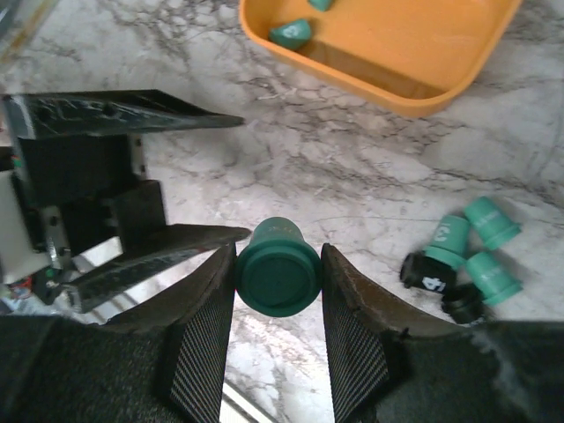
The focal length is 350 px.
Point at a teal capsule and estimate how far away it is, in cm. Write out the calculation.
Pixel: (277, 273)
Edge pixels: (241, 296), (310, 245)
Size in the image = sqrt((310 - 241)**2 + (296 - 245)**2) = 86 px
Actual size ~ 3.4 cm
Depth = focal length * actual size / size in the image = 350 * 3.4 / 86 = 13.8 cm
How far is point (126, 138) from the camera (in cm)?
25.3
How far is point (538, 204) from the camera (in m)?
0.314
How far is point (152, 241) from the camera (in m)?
0.255
